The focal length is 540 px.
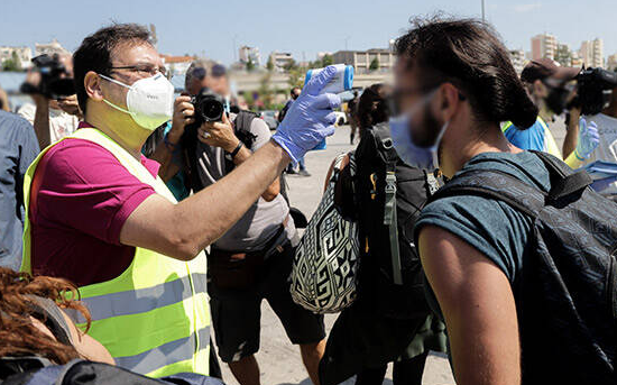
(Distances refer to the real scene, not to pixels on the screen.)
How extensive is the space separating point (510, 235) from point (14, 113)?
10.8ft

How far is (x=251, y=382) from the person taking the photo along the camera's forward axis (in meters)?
3.31

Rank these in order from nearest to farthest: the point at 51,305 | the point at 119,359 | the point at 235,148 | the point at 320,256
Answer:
the point at 51,305 < the point at 119,359 < the point at 320,256 < the point at 235,148

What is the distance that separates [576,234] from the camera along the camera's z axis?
3.61ft

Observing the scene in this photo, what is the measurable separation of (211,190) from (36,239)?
0.67 meters

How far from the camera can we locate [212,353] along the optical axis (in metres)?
2.20

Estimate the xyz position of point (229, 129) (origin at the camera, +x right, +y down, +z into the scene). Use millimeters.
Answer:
(-417, -332, 2863)

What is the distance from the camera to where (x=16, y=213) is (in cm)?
324

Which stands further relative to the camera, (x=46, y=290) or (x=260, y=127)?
(x=260, y=127)

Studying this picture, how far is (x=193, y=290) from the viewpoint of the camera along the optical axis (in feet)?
6.41

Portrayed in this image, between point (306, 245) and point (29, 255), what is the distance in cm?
115

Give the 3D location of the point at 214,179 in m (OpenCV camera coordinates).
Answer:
(-0.55, -0.08, 3.18)

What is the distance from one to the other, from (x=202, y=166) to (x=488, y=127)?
2.08 meters

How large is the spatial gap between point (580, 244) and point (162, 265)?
4.26 feet

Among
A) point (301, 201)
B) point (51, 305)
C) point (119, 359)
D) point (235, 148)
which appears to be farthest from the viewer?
point (301, 201)

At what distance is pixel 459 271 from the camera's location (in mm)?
1125

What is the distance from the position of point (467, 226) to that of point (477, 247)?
52 mm

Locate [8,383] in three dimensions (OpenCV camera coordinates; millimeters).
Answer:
(-448, 285, 814)

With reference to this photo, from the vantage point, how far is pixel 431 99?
1.40 metres

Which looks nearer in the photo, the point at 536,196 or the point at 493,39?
the point at 536,196

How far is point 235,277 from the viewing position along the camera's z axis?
124 inches

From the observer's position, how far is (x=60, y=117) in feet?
18.7

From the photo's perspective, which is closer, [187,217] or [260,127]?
[187,217]
